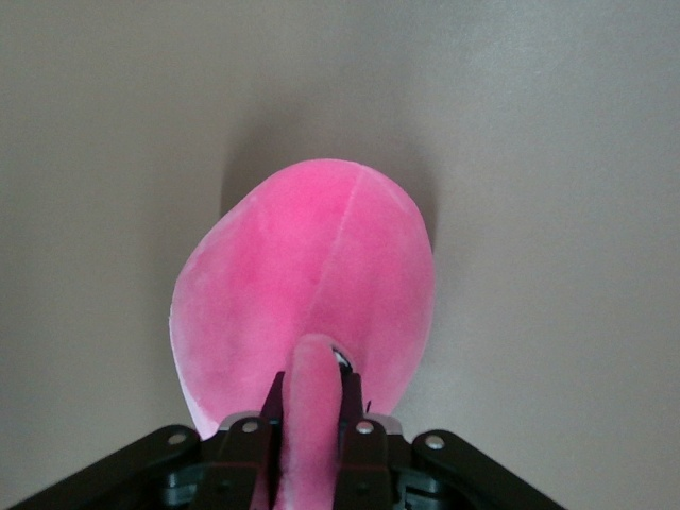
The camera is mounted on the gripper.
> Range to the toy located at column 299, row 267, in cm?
about 17.3 centimetres
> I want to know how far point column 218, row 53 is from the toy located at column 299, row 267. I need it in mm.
about 174 millimetres
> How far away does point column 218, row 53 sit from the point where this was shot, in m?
about 0.262 metres
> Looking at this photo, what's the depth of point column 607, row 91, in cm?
about 22.3 centimetres
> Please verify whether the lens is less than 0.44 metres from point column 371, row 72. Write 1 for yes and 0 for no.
1
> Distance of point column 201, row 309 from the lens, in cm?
about 17.9 centimetres
